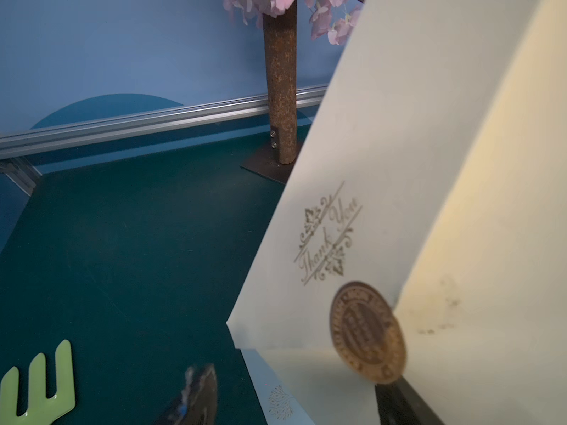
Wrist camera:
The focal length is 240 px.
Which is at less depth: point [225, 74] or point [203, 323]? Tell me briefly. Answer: It looks like point [203, 323] is nearer.
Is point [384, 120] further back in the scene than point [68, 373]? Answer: No
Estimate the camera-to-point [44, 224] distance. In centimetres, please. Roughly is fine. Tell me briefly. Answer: Point [44, 224] sits about 44 cm away.
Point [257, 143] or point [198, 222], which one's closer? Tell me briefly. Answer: It's point [198, 222].
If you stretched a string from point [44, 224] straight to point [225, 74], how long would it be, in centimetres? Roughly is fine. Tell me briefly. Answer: Roughly 41 cm in a straight line.
